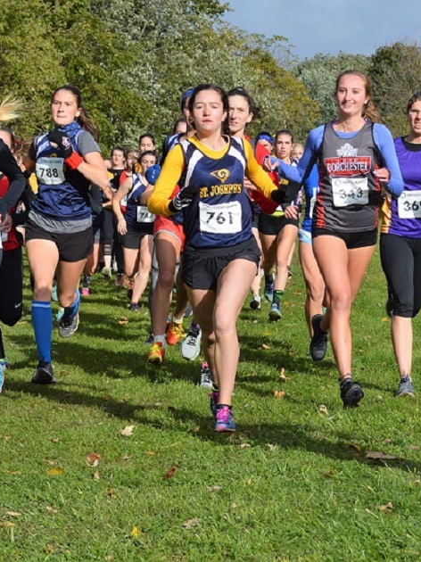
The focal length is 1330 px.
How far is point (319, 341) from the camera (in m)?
7.004
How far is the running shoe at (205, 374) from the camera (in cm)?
741.5
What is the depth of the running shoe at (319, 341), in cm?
705.0
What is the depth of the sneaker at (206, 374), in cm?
741.5
